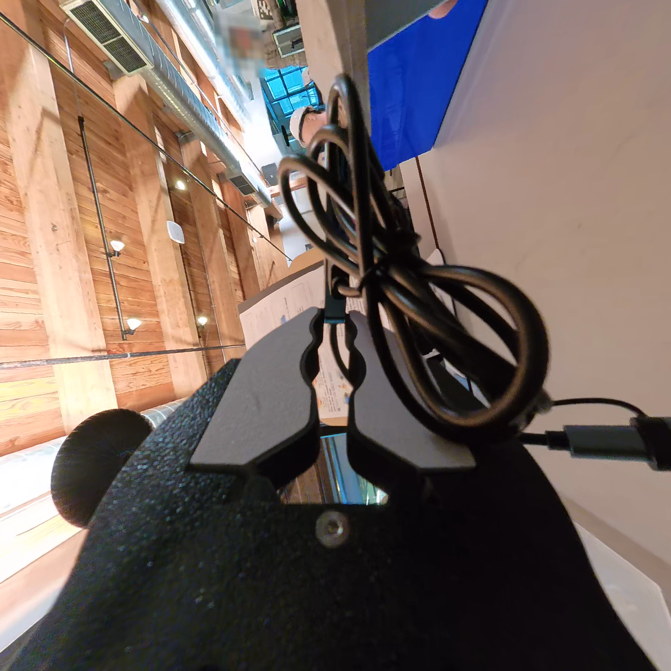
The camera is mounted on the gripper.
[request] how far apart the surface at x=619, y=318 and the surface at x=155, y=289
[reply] About 4198 mm.
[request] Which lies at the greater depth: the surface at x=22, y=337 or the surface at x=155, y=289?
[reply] The surface at x=155, y=289.
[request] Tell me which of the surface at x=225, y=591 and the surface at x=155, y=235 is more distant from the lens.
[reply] The surface at x=155, y=235.
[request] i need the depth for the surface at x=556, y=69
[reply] About 155 mm.
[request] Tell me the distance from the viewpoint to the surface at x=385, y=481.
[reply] About 72 mm.
